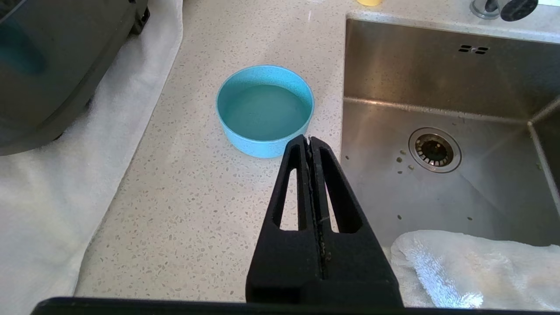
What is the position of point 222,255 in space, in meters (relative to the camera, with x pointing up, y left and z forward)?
(-0.101, 0.062, 0.293)

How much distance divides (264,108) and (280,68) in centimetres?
5.4

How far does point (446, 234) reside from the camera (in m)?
0.280

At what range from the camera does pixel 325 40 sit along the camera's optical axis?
45.4 cm

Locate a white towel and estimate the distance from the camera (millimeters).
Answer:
(472, 266), 250 millimeters

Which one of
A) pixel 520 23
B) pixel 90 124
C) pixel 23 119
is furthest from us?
pixel 520 23

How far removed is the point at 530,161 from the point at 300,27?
0.502 meters

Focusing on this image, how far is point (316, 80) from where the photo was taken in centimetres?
41.4

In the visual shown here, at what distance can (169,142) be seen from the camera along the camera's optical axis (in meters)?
0.353

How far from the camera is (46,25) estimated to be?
264 millimetres

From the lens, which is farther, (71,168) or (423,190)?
(423,190)

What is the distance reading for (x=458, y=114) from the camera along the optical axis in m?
0.582

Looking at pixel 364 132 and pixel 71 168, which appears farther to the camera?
pixel 364 132

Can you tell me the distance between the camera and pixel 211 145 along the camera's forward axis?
1.162 feet

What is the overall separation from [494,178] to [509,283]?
34.1cm

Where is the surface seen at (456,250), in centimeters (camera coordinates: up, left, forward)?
(-8.6, -16.1, 26.0)

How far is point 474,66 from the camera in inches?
19.71

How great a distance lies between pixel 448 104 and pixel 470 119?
0.060 meters
